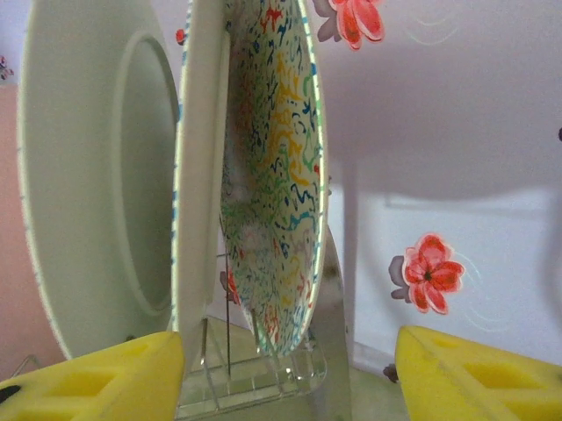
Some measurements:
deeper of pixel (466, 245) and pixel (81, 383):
pixel (466, 245)
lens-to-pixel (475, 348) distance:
76 millimeters
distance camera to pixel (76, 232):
120 millimeters
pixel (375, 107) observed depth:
374 millimeters
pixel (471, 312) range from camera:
421 millimeters
